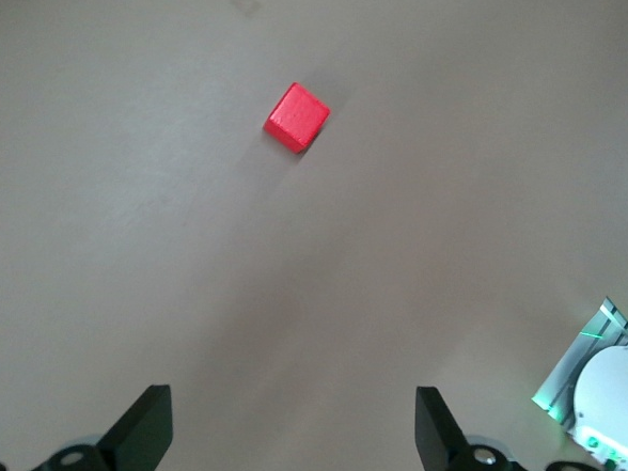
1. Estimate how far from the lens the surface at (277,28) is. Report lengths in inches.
I'd estimate 18.2 inches.
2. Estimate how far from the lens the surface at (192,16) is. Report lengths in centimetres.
The camera is 43.9 centimetres from the surface at (192,16).
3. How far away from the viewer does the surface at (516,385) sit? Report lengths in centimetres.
Depth: 57.1 centimetres.
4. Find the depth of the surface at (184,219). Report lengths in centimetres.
Roughly 44.5 centimetres.
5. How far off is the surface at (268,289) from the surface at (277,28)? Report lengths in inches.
They're about 11.6 inches apart.
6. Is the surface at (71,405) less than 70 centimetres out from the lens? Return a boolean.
true
